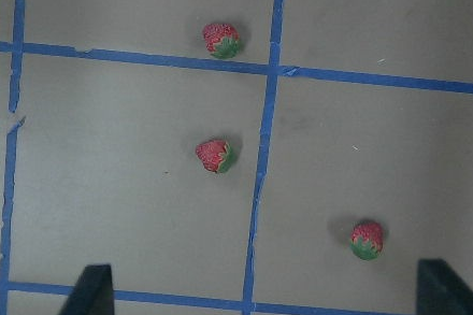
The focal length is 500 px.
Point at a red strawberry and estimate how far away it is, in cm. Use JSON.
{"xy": [220, 38], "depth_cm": 44.3}
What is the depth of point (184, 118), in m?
0.48
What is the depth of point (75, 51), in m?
0.47
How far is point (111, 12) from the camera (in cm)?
47.0
